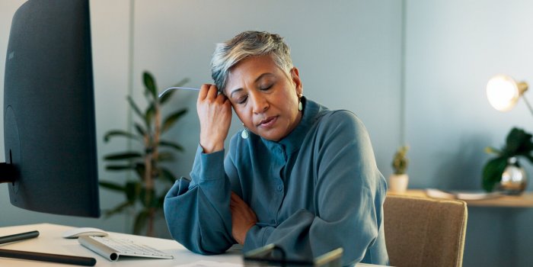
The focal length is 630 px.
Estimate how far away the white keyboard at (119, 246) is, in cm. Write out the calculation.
Opposite edges: (77, 238), (173, 258)
Physical size ≈ 25.2 cm
Size in pixels = √((173 - 77)² + (258 - 238)²) = 98 px
Depth = focal length × physical size / size in pixels = 630 × 25.2 / 98 = 162.0 cm
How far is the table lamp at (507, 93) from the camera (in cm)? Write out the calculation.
Opposite edges: (485, 88), (528, 88)
Physical size ≈ 23.7 cm
Size in pixels = 528 - 485 = 43 px
Depth = focal length × physical size / size in pixels = 630 × 23.7 / 43 = 347.2 cm
